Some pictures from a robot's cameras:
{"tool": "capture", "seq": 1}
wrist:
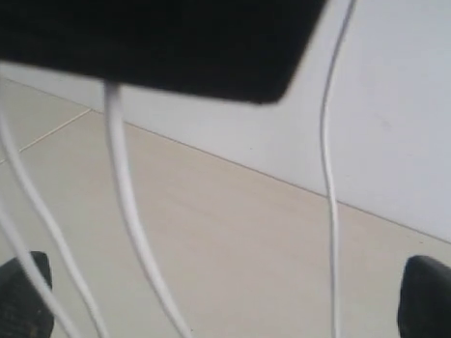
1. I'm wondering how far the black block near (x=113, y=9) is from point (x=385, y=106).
425 millimetres
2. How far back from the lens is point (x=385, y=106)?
449 millimetres
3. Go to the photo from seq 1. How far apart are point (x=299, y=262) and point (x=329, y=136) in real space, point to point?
138 millimetres
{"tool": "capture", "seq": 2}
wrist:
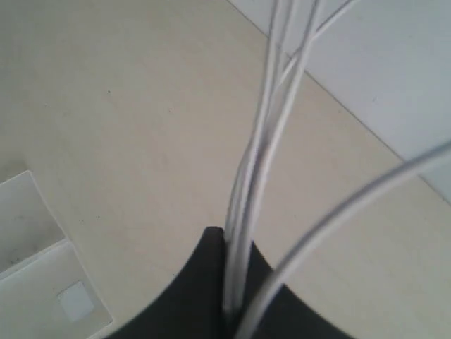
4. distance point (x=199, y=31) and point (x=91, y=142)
257 millimetres
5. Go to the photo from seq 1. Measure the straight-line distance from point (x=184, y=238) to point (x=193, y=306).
93 millimetres
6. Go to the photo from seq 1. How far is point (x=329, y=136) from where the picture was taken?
514 millimetres
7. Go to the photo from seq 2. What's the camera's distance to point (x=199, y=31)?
562 millimetres
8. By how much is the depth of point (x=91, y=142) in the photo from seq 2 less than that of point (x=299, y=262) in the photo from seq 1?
75 millimetres
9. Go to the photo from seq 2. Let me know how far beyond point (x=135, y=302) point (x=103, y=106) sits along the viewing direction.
111 millimetres
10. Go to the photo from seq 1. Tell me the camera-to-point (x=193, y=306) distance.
479 millimetres
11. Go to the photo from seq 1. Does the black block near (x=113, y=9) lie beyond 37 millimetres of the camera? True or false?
true
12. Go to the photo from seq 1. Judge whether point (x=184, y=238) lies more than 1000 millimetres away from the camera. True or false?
false
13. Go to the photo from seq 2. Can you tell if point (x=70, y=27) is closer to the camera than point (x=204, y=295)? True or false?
false
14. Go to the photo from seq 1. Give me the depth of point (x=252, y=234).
545 millimetres
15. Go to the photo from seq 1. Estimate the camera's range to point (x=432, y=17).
376 millimetres
